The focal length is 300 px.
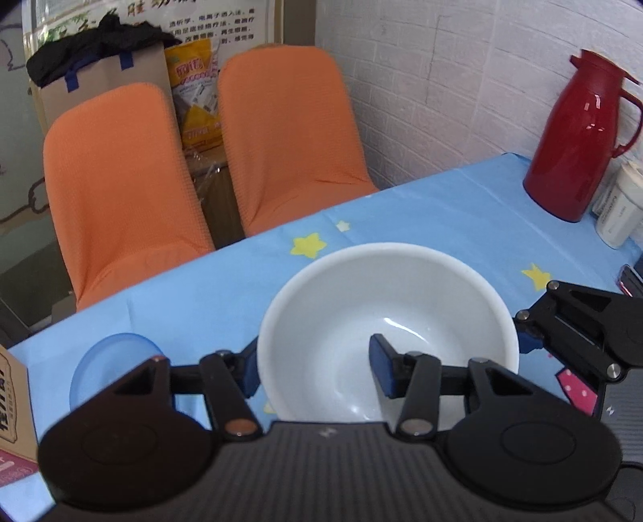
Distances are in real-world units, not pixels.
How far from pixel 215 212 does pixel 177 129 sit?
1.254 feet

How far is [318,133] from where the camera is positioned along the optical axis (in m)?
0.737

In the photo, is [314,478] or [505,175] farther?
[505,175]

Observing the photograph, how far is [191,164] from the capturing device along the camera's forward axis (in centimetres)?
81.6

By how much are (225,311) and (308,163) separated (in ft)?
1.965

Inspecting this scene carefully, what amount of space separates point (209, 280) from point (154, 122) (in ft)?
1.471

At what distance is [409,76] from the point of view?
0.682 metres

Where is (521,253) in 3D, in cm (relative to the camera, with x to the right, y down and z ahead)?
(24.3, -1.8, 32.9)

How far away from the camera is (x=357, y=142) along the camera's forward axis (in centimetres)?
79.4

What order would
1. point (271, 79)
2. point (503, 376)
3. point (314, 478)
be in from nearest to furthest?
point (314, 478) → point (503, 376) → point (271, 79)

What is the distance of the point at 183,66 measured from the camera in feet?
2.374

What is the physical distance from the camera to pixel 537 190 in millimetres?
407

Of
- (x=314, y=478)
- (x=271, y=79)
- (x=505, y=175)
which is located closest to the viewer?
(x=314, y=478)

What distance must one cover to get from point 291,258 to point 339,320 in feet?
0.523

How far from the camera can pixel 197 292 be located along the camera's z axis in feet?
0.892

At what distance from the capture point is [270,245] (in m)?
0.318

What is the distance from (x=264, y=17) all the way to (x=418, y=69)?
64.0 centimetres

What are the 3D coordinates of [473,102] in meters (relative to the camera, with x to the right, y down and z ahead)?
(0.330, -0.383, 0.561)

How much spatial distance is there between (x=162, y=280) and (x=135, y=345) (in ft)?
0.341

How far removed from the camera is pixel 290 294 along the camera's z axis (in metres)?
0.142

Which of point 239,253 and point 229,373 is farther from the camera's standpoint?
point 239,253

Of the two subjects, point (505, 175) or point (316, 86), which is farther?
point (316, 86)

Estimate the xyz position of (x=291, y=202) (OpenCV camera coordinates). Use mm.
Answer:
(-105, -170, 765)
